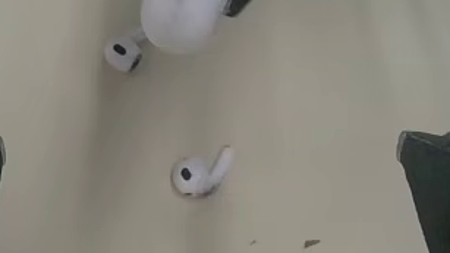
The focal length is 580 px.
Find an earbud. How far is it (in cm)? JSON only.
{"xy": [194, 182], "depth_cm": 21.5}
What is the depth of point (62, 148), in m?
0.225
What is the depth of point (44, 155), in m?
0.224
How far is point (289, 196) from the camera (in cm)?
21.3
